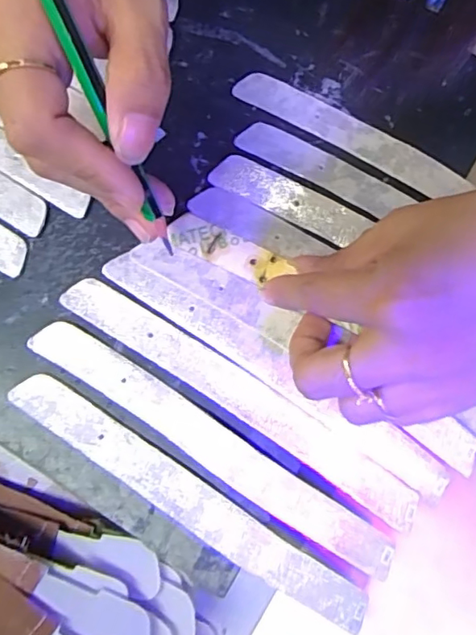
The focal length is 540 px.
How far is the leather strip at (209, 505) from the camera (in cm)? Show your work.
Edge pixels: (16, 387), (362, 625)
Physical size ≈ 19.0 cm
Apparent size = √((362 − 16)² + (625 − 387)²) = 420 px
Depth = focal length × physical size ÷ apparent size = 540 × 19.0 ÷ 420 = 24.4 cm
